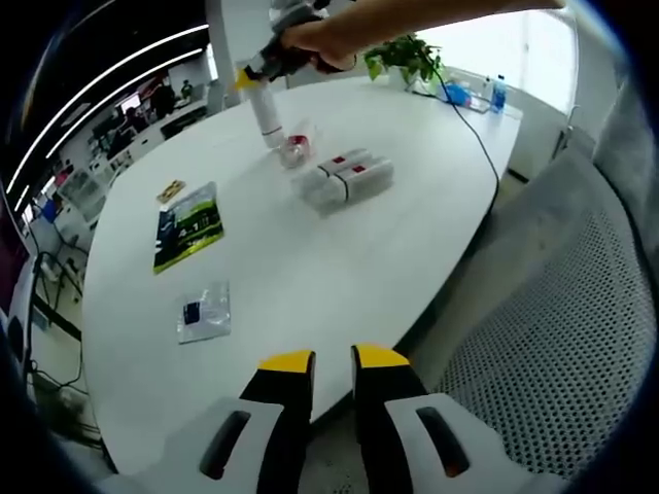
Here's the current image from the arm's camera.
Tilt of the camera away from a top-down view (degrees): 40 deg
